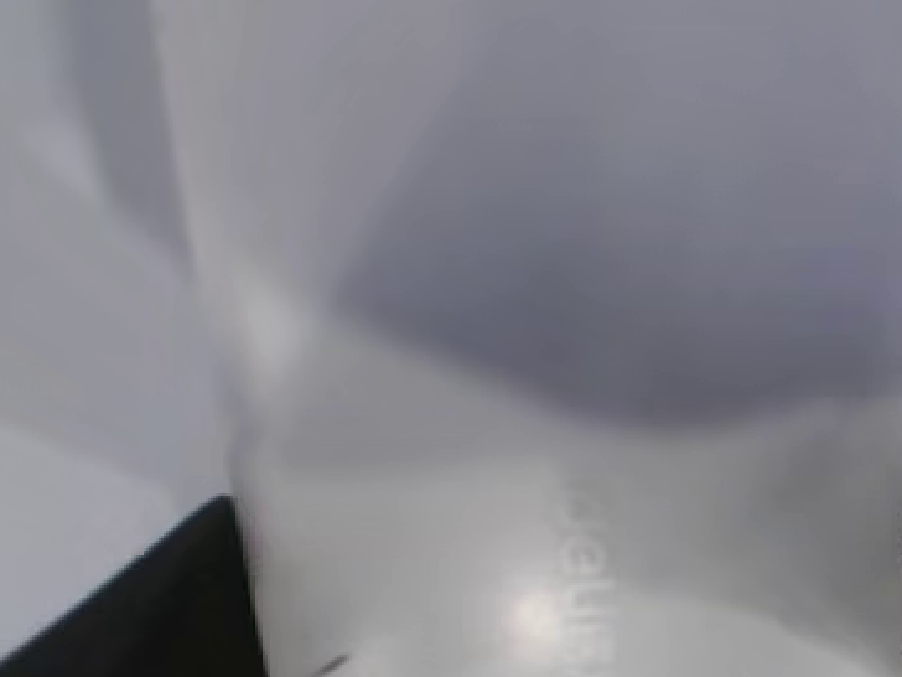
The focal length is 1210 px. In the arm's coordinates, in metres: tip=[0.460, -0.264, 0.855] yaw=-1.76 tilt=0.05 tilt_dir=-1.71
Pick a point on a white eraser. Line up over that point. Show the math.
White eraser: pixel (548, 259)
Where the gripper would land: (613, 566)
Error right in the picture ≈ -0.006 m
Error up in the picture ≈ 0.036 m
Picture right, in the arm's axes = (cos(yaw), sin(yaw)) = (cos(-1.76), sin(-1.76)) = (-0.188, -0.982)
Picture up, in the arm's axes = (-sin(yaw), cos(yaw)) = (0.982, -0.188)
Move = error right × picture right + error up × picture up = -0.006 × (-0.188, -0.982) + 0.036 × (0.982, -0.188) = (0.036, -0.001) m
Goal = tip + move = (0.460, -0.264) + (0.036, -0.001) = (0.496, -0.265) m
Distance to move = √(0.036² + (-0.001)²) = 0.036 m
Lined up before moving (within 0.02 m)? 0.036 ≥ 0.02, so no
